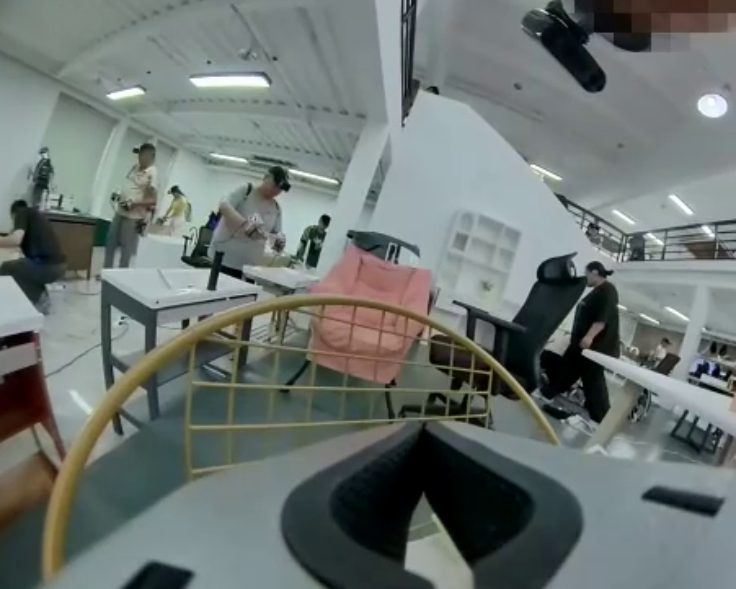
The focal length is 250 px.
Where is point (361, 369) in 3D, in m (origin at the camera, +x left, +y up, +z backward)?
(0.040, -0.377, -1.213)

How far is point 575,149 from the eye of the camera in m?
4.84

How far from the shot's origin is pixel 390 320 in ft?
4.99

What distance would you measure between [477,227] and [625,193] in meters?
6.64

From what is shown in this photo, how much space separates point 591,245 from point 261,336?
4735mm

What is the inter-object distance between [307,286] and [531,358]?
5.656ft

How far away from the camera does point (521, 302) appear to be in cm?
310.4

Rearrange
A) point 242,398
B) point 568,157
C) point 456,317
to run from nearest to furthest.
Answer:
point 242,398 < point 456,317 < point 568,157

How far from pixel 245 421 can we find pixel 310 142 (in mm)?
4475

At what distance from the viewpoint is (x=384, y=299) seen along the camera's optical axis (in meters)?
1.62

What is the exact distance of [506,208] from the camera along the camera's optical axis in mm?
3067

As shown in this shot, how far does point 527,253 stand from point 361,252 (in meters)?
2.71

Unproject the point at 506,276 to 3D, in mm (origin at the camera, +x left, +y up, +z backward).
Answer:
(-1958, 274, -3110)

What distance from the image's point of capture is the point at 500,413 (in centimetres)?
162.9

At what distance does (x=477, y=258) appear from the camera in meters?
3.14

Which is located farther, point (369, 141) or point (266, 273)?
point (369, 141)

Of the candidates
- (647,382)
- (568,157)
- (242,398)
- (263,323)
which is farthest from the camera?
(568,157)

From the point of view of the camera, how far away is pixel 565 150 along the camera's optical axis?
5.13 metres

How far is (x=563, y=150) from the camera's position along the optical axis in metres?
5.18

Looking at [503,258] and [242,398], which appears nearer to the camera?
[242,398]

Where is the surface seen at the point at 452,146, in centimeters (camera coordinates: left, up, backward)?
(-115.4, 220.7, -313.6)

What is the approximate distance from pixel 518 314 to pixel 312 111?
11.446ft

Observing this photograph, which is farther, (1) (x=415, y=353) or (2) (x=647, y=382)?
(1) (x=415, y=353)
